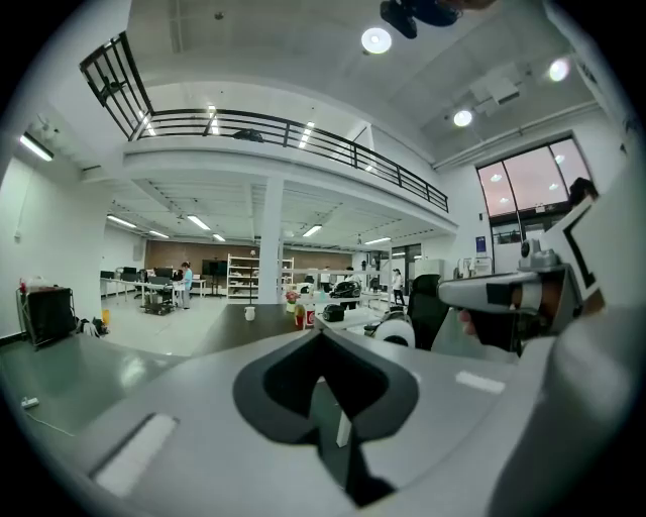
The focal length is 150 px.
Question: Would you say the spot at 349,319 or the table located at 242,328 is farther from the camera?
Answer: The spot at 349,319

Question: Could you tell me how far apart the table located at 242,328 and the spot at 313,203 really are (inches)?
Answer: 109.4 in

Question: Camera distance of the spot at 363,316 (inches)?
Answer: 101.4 in

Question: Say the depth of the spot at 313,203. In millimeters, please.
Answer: 3107 mm

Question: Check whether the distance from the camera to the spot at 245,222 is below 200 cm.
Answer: Nope

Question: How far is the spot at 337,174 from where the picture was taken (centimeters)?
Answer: 211.5 cm

